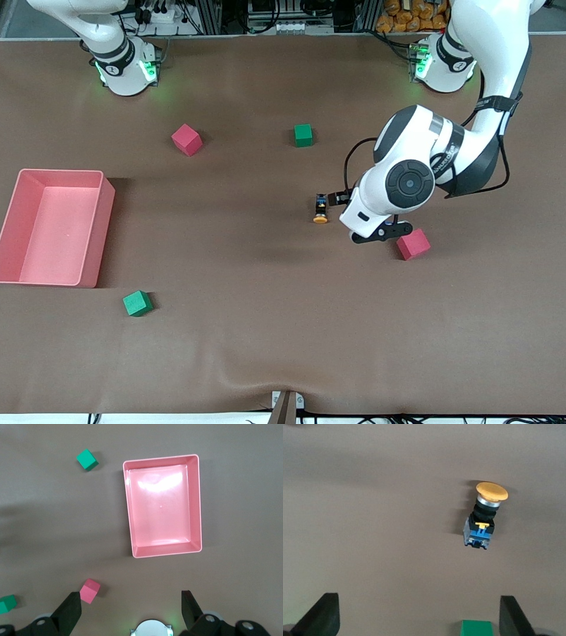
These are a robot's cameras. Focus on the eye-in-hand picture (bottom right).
**Teleop check — nudging the hand 13 cm forward, would it still be short of the button at (x=482, y=518)?
a. Yes
b. No**
a. Yes

**Lining up with the button at (x=482, y=518) — what's the left/right and up/down move for the gripper?
a. 6.6 cm to the right / 3.4 cm down
b. 6.6 cm to the right / 3.4 cm up
c. 6.6 cm to the left / 3.4 cm up
d. 6.6 cm to the left / 3.4 cm down**
b. 6.6 cm to the right / 3.4 cm up

